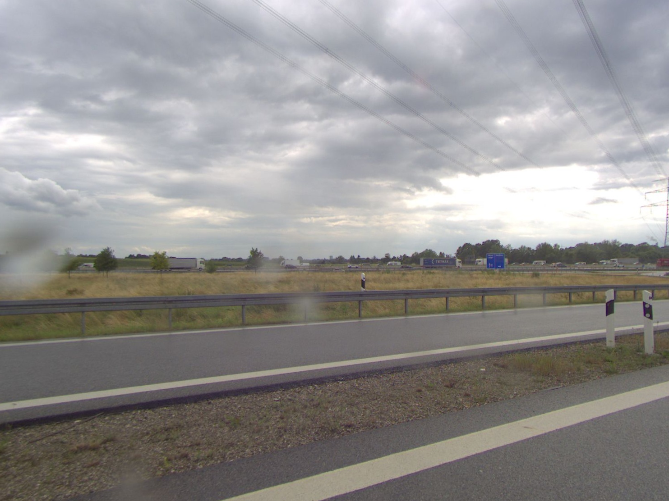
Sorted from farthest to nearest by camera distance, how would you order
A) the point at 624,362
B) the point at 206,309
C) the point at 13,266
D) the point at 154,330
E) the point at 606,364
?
the point at 13,266
the point at 206,309
the point at 154,330
the point at 624,362
the point at 606,364

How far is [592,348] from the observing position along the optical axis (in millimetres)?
7847

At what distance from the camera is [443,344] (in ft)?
25.7

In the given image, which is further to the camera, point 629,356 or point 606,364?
point 629,356

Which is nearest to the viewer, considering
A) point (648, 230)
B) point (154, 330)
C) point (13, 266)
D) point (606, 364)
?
point (606, 364)

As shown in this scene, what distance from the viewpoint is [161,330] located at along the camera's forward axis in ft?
32.7

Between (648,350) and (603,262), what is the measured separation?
62.3 inches

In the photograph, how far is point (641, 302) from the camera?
7988 mm

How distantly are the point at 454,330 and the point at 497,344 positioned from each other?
179cm

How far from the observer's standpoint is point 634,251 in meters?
8.10

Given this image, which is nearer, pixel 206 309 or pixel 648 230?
pixel 648 230

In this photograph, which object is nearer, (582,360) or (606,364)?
(606,364)

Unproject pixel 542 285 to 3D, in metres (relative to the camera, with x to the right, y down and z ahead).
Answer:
(9.14, 1.50, 19.89)

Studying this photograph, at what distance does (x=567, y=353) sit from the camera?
291 inches

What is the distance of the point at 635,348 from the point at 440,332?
3.37 m

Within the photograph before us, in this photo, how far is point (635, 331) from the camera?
26.0ft

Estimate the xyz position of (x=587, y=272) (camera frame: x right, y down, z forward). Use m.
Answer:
(4.65, 0.40, 8.37)

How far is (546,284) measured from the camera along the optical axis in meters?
20.1

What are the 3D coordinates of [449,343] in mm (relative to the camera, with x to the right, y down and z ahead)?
(2026, 1588, 7884)

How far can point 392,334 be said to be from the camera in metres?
9.14

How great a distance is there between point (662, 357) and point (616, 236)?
82.0 inches

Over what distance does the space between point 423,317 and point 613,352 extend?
5.49 m

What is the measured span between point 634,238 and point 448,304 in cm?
1007
